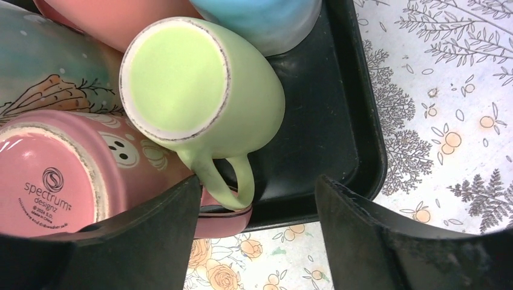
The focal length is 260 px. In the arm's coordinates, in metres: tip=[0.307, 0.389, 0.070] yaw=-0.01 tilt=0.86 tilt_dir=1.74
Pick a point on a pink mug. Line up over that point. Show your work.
Pink mug: pixel (84, 168)
Going straight down, the gripper lands at: (275, 167)
Offset right in the picture ≈ -0.066 m
Offset up in the picture ≈ 0.011 m
Picture right, in the arm's axes = (cos(yaw), sin(yaw)) = (cos(-0.01), sin(-0.01)) = (1.000, -0.010)
Picture up, in the arm's axes = (-sin(yaw), cos(yaw)) = (0.010, 1.000)
Move = offset right × picture right + offset up × picture up = -0.066 × (1.000, -0.010) + 0.011 × (0.010, 1.000) = (-0.066, 0.012) m
Goal = tip + move = (0.307, 0.389) + (-0.066, 0.012) = (0.241, 0.401) m
Length of the move = √((-0.066)² + 0.012²) = 0.067 m
Lined up before moving (within 0.02 m)? 0.067 ≥ 0.02, so no
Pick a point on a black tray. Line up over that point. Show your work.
Black tray: pixel (326, 142)
Going straight down, the gripper lands at: (275, 167)
Offset right in the picture ≈ 0.041 m
Offset up in the picture ≈ 0.021 m
Picture right, in the arm's axes = (cos(yaw), sin(yaw)) = (cos(-0.01), sin(-0.01)) = (1.000, -0.010)
Picture up, in the arm's axes = (-sin(yaw), cos(yaw)) = (0.010, 1.000)
Move = offset right × picture right + offset up × picture up = 0.041 × (1.000, -0.010) + 0.021 × (0.010, 1.000) = (0.041, 0.021) m
Goal = tip + move = (0.307, 0.389) + (0.041, 0.021) = (0.348, 0.410) m
Length of the move = √(0.041² + 0.021²) = 0.046 m
Lined up before moving (within 0.02 m)? 0.046 ≥ 0.02, so no
